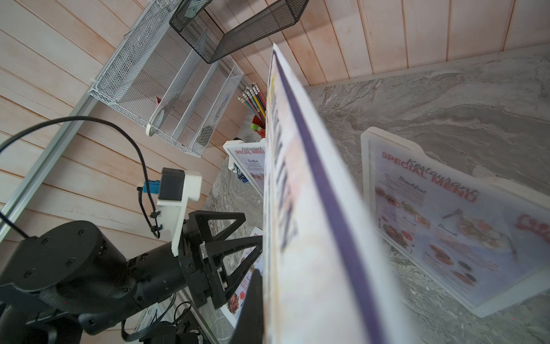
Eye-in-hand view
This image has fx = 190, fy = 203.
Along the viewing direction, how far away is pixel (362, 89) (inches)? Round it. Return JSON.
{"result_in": 20}
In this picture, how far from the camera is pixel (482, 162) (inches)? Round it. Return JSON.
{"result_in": 12}
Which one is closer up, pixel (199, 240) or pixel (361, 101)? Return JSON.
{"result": "pixel (199, 240)"}
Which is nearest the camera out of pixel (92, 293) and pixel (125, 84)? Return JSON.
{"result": "pixel (92, 293)"}
